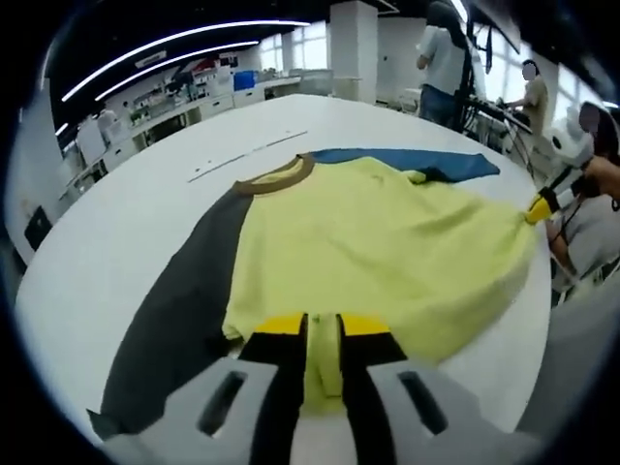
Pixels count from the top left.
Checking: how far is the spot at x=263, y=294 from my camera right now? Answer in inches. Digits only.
6.6
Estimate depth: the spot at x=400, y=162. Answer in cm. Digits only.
33.5
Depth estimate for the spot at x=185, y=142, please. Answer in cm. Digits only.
52.6
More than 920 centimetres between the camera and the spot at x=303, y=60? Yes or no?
No.
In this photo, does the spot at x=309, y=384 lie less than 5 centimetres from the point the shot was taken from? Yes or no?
No.
